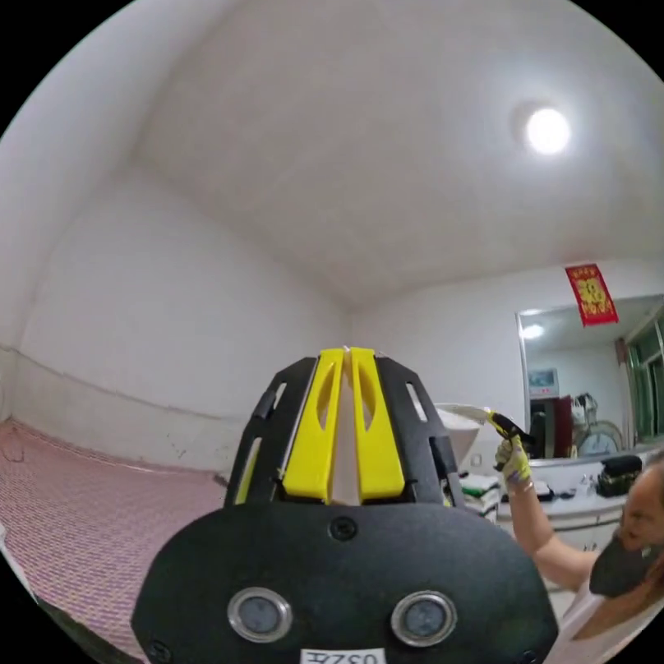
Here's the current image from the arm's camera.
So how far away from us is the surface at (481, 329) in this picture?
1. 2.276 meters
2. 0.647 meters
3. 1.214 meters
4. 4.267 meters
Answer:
1.
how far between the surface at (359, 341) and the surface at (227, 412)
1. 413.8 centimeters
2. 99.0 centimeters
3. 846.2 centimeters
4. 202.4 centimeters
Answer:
4.
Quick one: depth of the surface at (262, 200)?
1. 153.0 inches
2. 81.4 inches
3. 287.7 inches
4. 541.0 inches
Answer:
2.
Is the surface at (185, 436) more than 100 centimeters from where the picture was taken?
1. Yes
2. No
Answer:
1.
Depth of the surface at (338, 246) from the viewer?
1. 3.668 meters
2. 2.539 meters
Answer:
2.
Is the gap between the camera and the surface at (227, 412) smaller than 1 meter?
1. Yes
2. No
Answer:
2.
